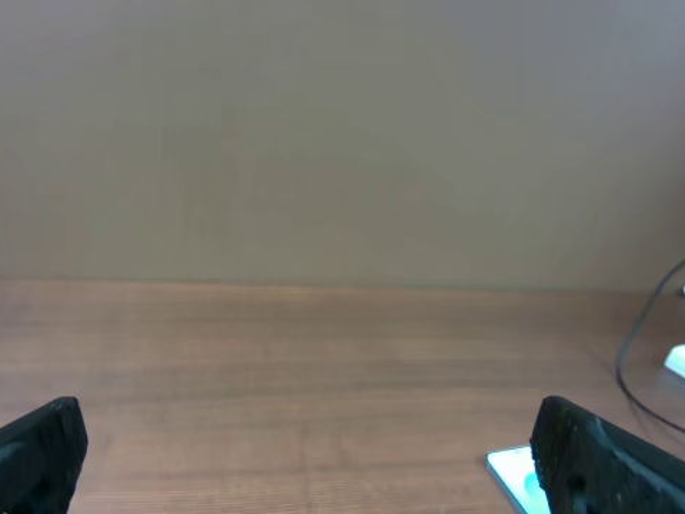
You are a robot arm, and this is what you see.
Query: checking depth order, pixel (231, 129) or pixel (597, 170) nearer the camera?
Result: pixel (231, 129)
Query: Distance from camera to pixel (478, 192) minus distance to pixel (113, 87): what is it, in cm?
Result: 16
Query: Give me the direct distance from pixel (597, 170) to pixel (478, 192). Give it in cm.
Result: 19
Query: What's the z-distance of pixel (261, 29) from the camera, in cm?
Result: 54
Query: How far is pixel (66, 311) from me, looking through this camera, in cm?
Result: 55
